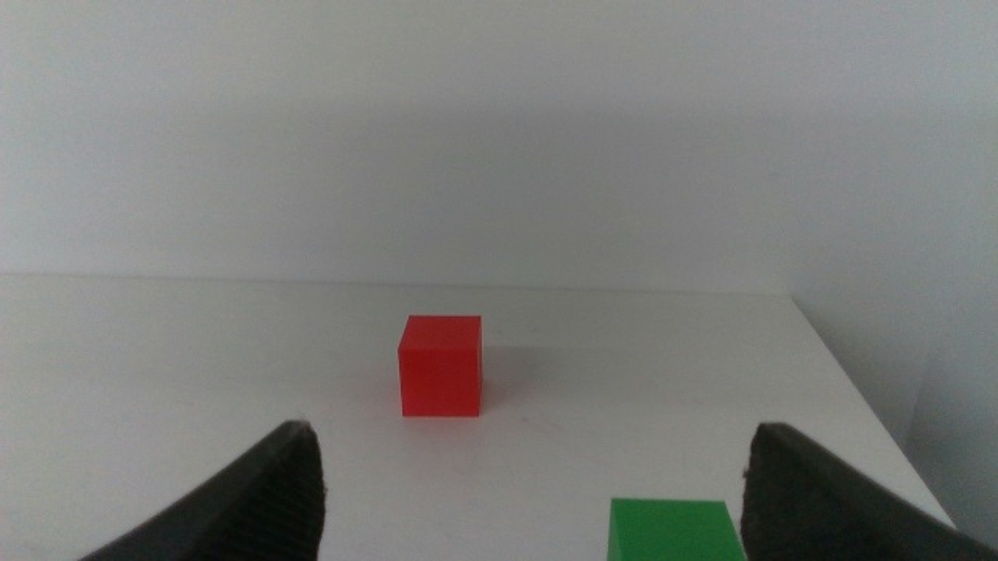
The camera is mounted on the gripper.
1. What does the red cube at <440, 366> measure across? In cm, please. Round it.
My estimate is 5 cm.
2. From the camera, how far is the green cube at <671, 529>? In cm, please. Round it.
Estimated at 28 cm.
